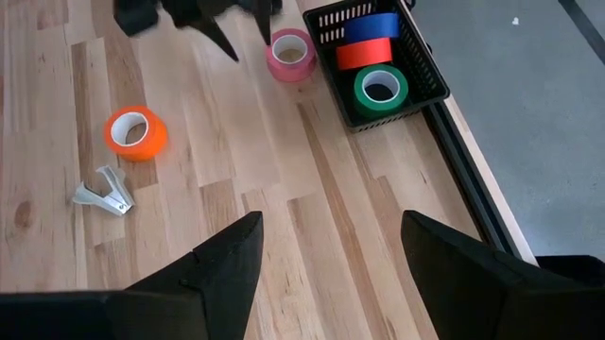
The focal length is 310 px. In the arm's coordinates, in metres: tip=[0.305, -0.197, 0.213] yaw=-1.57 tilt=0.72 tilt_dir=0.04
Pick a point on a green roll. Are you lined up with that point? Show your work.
Green roll: at (379, 75)
Going straight down, the gripper lands at: (325, 264)
Error right in the picture ≈ 0.066 m
Error up in the picture ≈ 0.207 m
Picture right, in the arm's axes = (cos(yaw), sin(yaw)) = (cos(-1.57), sin(-1.57)) = (0.001, -1.000)
Picture up, in the arm's axes = (-sin(yaw), cos(yaw)) = (1.000, 0.001)
Move = error right * picture right + error up * picture up = 0.066 * (0.001, -1.000) + 0.207 * (1.000, 0.001) = (0.207, -0.066) m
Target = tip + move = (0.305, -0.197) + (0.207, -0.066) = (0.512, -0.263) m
Distance to move = sqrt(0.207^2 + (-0.066)^2) = 0.217 m
Lined up (within 0.02 m)? 0.217 >= 0.02, so no
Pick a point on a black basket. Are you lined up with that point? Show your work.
Black basket: at (326, 18)
Going straight down, the gripper lands at: (325, 264)
Error right in the picture ≈ 0.006 m
Error up in the picture ≈ 0.275 m
Picture right, in the arm's axes = (cos(yaw), sin(yaw)) = (cos(-1.57), sin(-1.57)) = (0.001, -1.000)
Picture up, in the arm's axes = (-sin(yaw), cos(yaw)) = (1.000, 0.001)
Move = error right * picture right + error up * picture up = 0.006 * (0.001, -1.000) + 0.275 * (1.000, 0.001) = (0.275, -0.006) m
Target = tip + move = (0.305, -0.197) + (0.275, -0.006) = (0.580, -0.203) m
Distance to move = sqrt(0.275^2 + (-0.006)^2) = 0.275 m
Lined up (within 0.02 m)? 0.275 >= 0.02, so no
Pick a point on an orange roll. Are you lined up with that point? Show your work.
Orange roll: at (137, 151)
Going straight down, the gripper lands at: (325, 264)
Error right in the picture ≈ -0.206 m
Error up in the picture ≈ 0.117 m
Picture right, in the arm's axes = (cos(yaw), sin(yaw)) = (cos(-1.57), sin(-1.57)) = (0.001, -1.000)
Picture up, in the arm's axes = (-sin(yaw), cos(yaw)) = (1.000, 0.001)
Move = error right * picture right + error up * picture up = -0.206 * (0.001, -1.000) + 0.117 * (1.000, 0.001) = (0.117, 0.206) m
Target = tip + move = (0.305, -0.197) + (0.117, 0.206) = (0.422, 0.009) m
Distance to move = sqrt(0.117^2 + 0.206^2) = 0.237 m
Lined up (within 0.02 m)? 0.237 >= 0.02, so no
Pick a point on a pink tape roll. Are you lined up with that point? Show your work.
Pink tape roll: at (290, 39)
Going straight down, the gripper lands at: (325, 264)
Error right in the picture ≈ -0.038 m
Error up in the picture ≈ 0.267 m
Picture right, in the arm's axes = (cos(yaw), sin(yaw)) = (cos(-1.57), sin(-1.57)) = (0.001, -1.000)
Picture up, in the arm's axes = (-sin(yaw), cos(yaw)) = (1.000, 0.001)
Move = error right * picture right + error up * picture up = -0.038 * (0.001, -1.000) + 0.267 * (1.000, 0.001) = (0.267, 0.038) m
Target = tip + move = (0.305, -0.197) + (0.267, 0.038) = (0.572, -0.159) m
Distance to move = sqrt(0.267^2 + 0.038^2) = 0.270 m
Lined up (within 0.02 m)? 0.270 >= 0.02, so no
